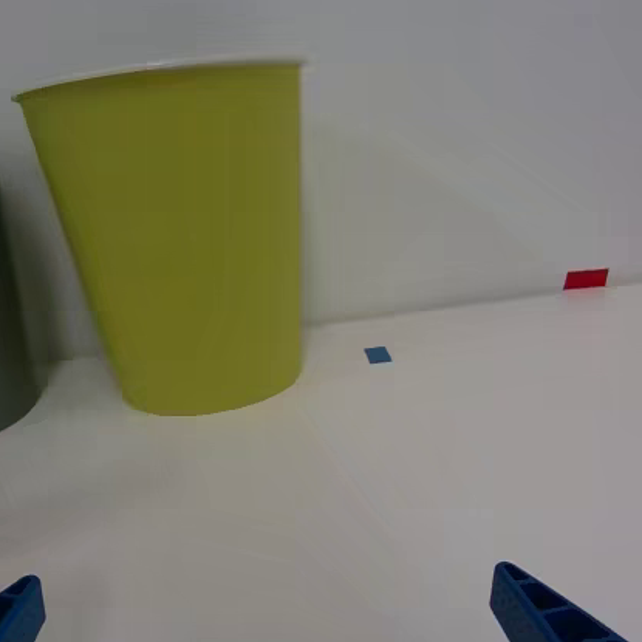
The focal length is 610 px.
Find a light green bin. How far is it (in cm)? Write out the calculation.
Location: (180, 234)
Edge pixels: (155, 70), (198, 414)
Apparent span = √((198 - 155)² + (414 - 70)²) = 347 px
True span ≈ 22.7 cm
Distance = focal length × true span / apparent span = 610 × 22.7 / 347 = 39.9 cm
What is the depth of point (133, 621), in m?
0.273
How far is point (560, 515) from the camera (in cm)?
30.5
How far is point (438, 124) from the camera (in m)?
0.539
